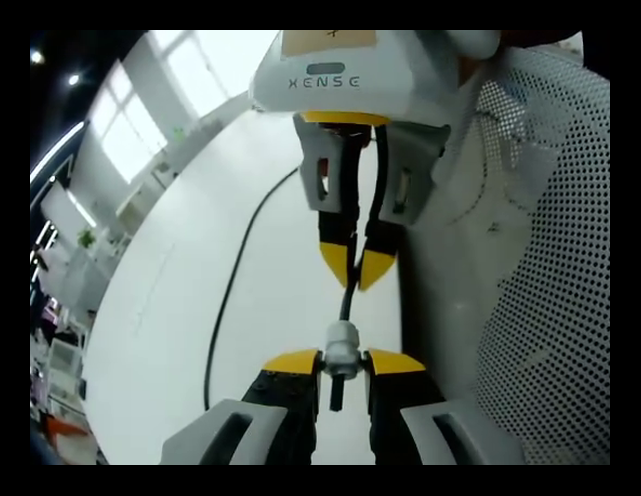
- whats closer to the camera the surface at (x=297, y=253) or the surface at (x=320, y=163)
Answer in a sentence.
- The surface at (x=320, y=163) is closer to the camera.
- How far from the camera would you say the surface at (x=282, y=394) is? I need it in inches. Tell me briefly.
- Maybe 2.7 inches.
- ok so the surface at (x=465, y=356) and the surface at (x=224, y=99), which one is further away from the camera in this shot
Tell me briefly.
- Looks like the surface at (x=224, y=99).
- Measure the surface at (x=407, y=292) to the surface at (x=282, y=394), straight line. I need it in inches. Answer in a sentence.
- That's roughly 7.7 inches.
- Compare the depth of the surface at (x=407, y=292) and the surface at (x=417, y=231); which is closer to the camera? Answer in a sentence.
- The nearer one is the surface at (x=407, y=292).
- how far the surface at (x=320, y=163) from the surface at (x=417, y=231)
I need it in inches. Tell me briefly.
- approx 7.5 inches
